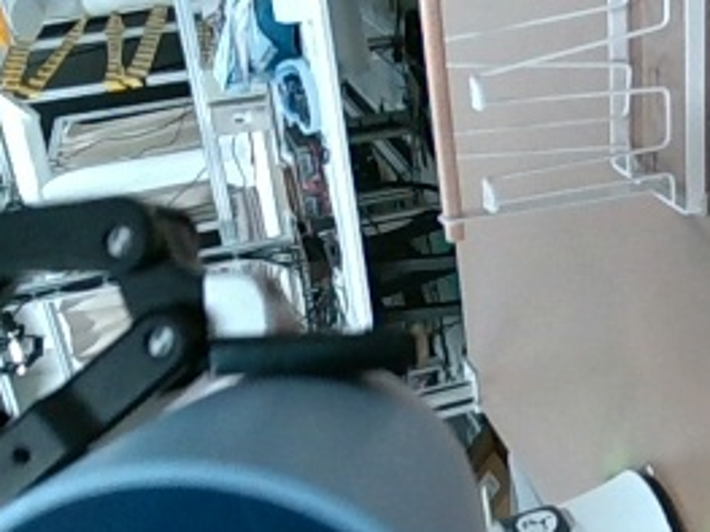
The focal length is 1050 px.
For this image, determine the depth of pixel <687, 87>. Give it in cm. 69.0
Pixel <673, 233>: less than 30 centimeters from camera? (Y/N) N.
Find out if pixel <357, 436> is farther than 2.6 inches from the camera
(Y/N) Y.
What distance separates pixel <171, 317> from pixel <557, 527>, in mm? 771
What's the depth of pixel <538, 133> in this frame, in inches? 37.3
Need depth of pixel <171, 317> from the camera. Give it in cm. 21.5
